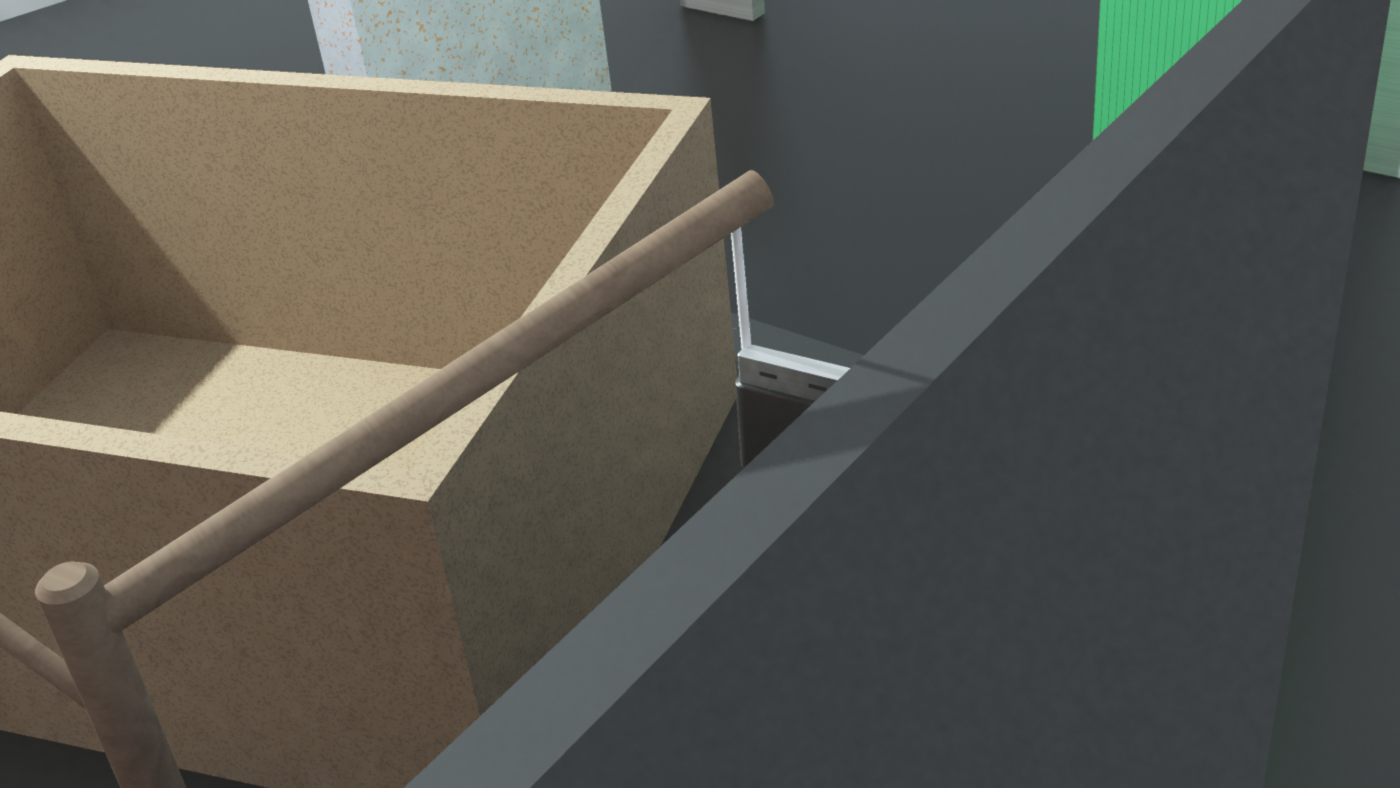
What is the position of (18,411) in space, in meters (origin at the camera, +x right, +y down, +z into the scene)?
(-0.376, 0.010, 0.903)

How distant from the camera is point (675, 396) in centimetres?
76.3

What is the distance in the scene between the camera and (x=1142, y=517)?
0.56m

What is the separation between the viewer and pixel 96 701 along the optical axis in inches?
13.98

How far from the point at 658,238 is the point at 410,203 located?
0.48m

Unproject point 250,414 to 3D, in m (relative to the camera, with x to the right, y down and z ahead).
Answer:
(-0.242, 0.011, 0.881)

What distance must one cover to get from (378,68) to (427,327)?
1502 millimetres

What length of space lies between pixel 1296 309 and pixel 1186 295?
0.468 feet

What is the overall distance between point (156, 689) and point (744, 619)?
0.39 metres

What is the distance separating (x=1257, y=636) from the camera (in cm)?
76.2

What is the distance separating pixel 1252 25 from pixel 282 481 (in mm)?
349

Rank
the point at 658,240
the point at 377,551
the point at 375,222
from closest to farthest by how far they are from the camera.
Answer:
1. the point at 658,240
2. the point at 377,551
3. the point at 375,222

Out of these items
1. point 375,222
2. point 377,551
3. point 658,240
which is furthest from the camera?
point 375,222

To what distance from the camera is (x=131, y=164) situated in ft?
2.90

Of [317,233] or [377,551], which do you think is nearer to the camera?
[377,551]

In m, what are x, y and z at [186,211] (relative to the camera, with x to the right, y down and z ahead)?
(-0.280, -0.099, 0.891)

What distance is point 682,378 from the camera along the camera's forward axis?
2.526 feet

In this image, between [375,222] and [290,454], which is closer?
[290,454]

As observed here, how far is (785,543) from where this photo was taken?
0.35 meters

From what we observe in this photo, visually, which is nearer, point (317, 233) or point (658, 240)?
point (658, 240)

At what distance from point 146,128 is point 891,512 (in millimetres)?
607

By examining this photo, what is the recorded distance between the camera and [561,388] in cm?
63.2

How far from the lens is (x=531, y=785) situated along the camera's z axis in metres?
0.30
